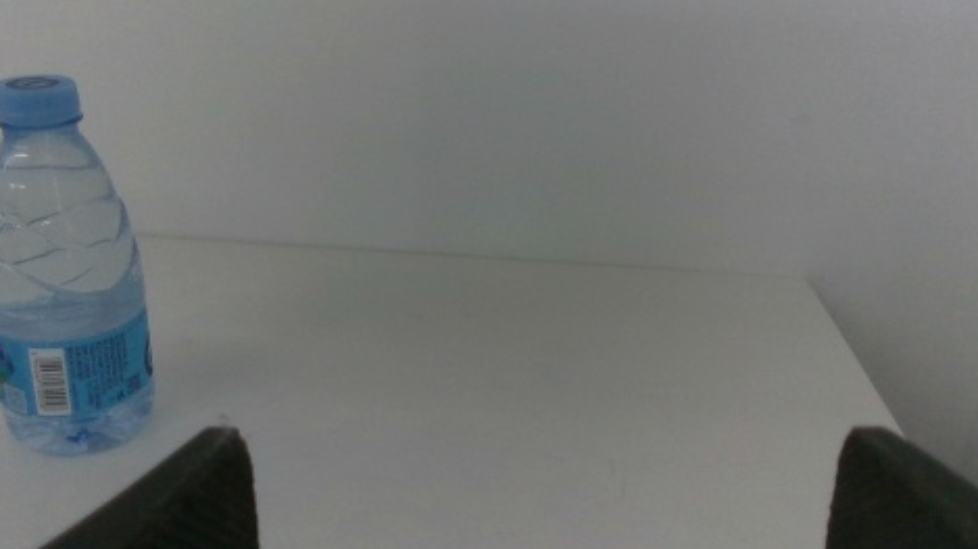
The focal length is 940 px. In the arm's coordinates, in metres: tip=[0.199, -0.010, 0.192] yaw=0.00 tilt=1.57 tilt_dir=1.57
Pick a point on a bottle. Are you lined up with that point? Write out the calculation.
Bottle: pixel (61, 264)
Where the gripper would land, going straight down: below the image
Offset right in the image ≈ -0.182 m
Offset up in the image ≈ 0.264 m
Image right, in the arm's axes = (cos(yaw), sin(yaw)) = (cos(0.00), sin(0.00)) = (1.000, 0.000)
Image up, in the arm's axes = (-sin(yaw), cos(yaw)) = (0.000, 1.000)
Move = offset right × image right + offset up × image up = -0.182 × (1.000, 0.000) + 0.264 × (0.000, 1.000) = (-0.182, 0.264) m
Goal = tip + move = (0.199, -0.010) + (-0.182, 0.264) = (0.017, 0.254) m
Length of the move = √((-0.182)² + 0.264²) = 0.321 m
Lined up (within 0.02 m)? 0.321 ≥ 0.02, so no
